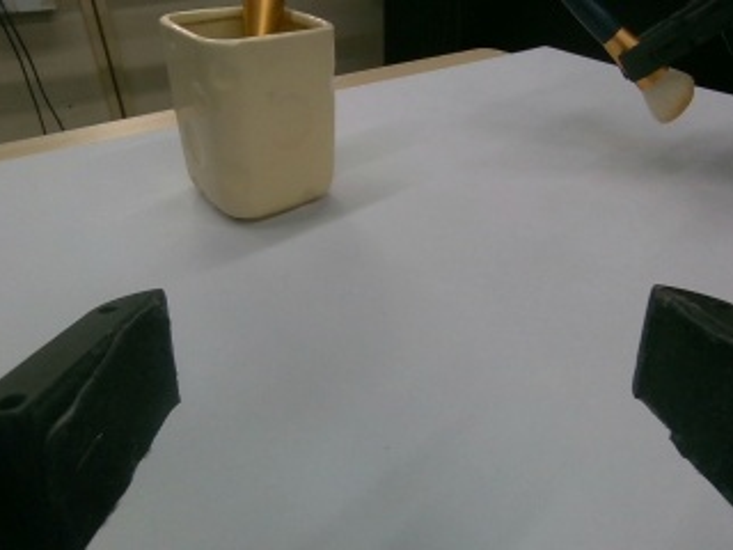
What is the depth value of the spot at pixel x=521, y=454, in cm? 19.3
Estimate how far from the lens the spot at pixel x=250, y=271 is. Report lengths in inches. 10.8
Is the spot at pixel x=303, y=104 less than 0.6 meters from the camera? yes
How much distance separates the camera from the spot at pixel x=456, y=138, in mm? 435
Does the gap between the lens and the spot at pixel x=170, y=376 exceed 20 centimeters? no
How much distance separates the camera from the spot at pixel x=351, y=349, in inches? 9.2
